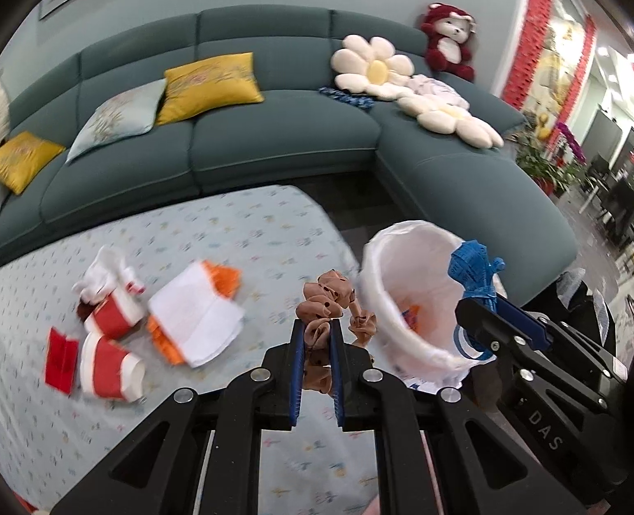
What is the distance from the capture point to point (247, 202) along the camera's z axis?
44.7 cm

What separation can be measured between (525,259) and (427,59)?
1476 millimetres

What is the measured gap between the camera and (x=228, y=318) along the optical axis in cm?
28.8

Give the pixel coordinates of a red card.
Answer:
[61, 361]

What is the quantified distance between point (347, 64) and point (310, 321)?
4.540ft

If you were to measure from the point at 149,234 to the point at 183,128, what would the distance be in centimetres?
58.9

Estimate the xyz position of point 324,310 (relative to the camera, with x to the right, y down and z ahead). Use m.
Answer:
(0.004, 0.025, 0.120)

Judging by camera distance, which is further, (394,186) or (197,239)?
(394,186)

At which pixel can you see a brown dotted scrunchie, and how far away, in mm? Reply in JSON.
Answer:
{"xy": [328, 299], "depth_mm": 125}

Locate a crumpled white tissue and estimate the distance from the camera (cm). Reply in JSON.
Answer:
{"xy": [104, 270], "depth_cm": 25.8}

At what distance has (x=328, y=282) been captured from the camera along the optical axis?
13.7 cm

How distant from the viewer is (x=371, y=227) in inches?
42.29

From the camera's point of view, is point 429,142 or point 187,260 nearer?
point 187,260

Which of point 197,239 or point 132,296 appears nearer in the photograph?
point 132,296

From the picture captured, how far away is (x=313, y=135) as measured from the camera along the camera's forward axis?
0.802 metres

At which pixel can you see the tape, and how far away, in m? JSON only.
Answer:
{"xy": [474, 270], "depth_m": 0.135}

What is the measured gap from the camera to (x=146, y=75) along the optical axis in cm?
78.2

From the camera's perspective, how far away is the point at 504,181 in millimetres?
687

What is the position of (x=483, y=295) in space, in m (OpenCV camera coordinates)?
(0.098, 0.022, 0.126)

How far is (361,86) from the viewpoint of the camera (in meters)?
1.068

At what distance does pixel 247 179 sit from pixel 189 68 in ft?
2.131
